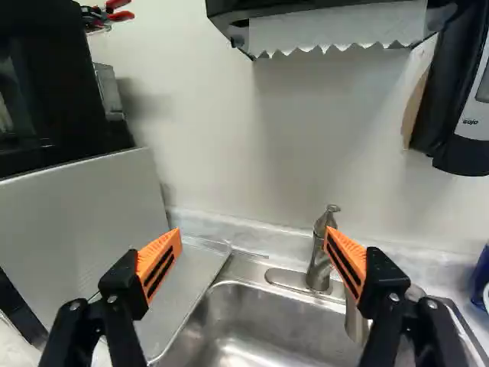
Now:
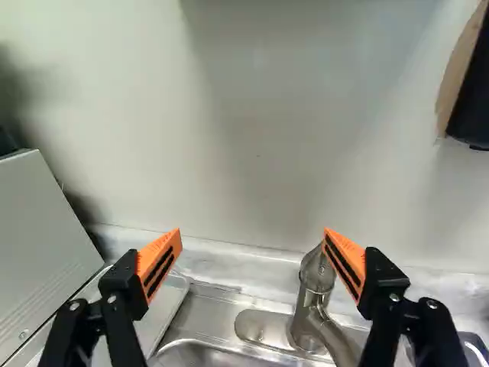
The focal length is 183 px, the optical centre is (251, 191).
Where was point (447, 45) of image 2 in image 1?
[405, 96]
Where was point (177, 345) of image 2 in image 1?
[226, 284]
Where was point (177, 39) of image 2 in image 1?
[248, 88]
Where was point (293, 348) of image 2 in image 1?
[307, 290]
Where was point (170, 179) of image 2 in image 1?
[227, 172]
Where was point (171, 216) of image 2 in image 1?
[222, 199]
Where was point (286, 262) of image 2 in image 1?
[303, 236]
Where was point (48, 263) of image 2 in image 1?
[142, 221]
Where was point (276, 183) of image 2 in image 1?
[300, 176]
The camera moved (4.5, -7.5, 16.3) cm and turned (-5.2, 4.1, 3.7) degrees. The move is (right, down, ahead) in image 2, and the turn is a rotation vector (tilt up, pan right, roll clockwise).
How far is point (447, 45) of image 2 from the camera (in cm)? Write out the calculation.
Same point in image 1: (405, 96)
Lens distortion: too large to triangulate
Depth by eye ≈ 19.0 cm
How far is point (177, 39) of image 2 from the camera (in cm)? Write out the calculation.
Same point in image 1: (248, 88)
Lens distortion: small
Without the rotation = (248, 88) rotated by (5.2, -4.1, -3.7) degrees = (227, 65)
Parallax in x = 227 - 177 = 50 px
Pixels from centre = 227 - 251 = -24 px
Depth = (focal length × move right - pixels from centre × move ahead) / parallax = (183 × 4.5 - (-24) × 16.3) / 50 = (823.5 - (-391.2)) / 50 = 1214.7 / 50 = 24.3 cm
